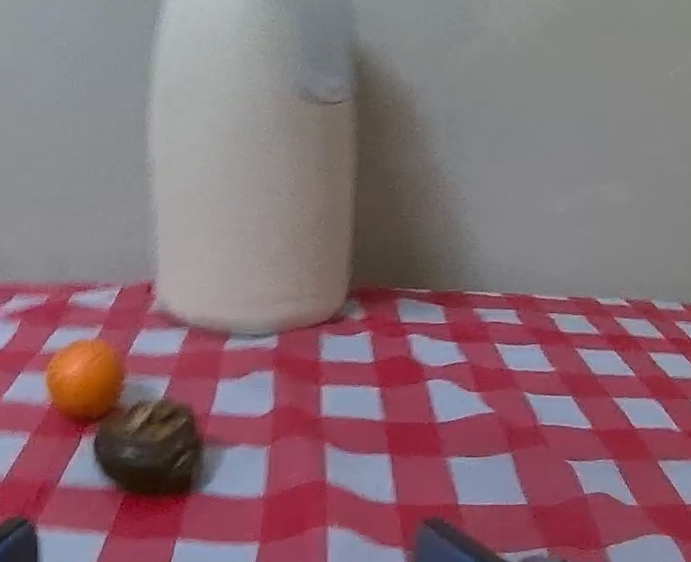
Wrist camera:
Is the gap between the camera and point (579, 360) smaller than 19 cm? no
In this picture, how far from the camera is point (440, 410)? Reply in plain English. It's roughly 32.2 cm from the lens.
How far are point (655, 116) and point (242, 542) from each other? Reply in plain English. I get 48.0 cm.
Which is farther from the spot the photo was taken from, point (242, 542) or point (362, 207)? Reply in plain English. My answer is point (362, 207).
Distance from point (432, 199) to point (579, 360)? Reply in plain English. It comes to 18.3 cm.
